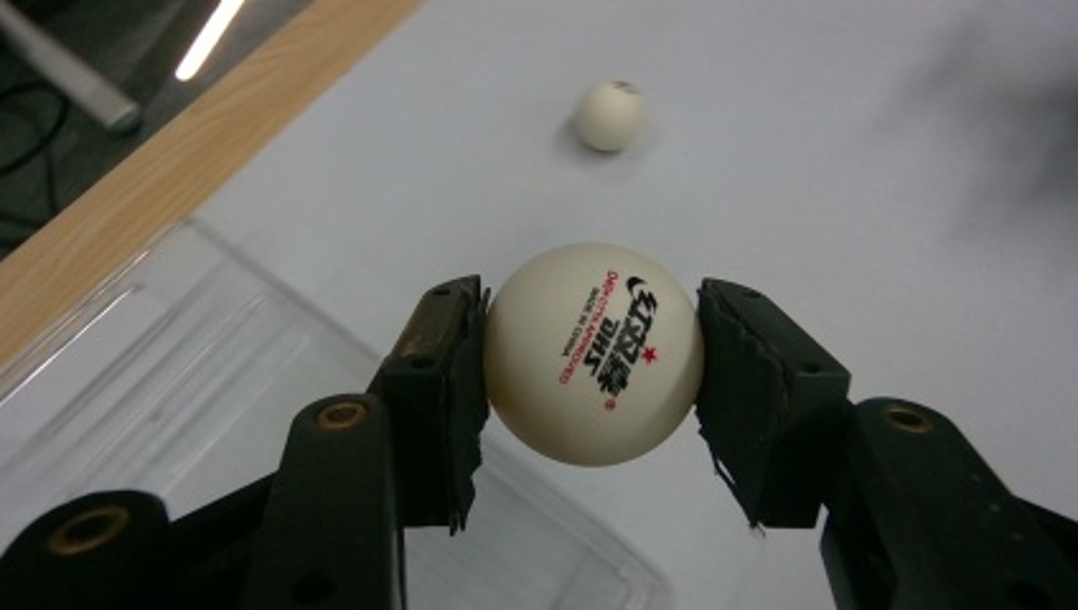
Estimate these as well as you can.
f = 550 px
2 in wide hole, the white ball seen at (x=608, y=120) pass or not
(yes/no)
yes
camera to the white ball seen at (x=608, y=120) distance pls
Measure in inches. Round it.
12 in
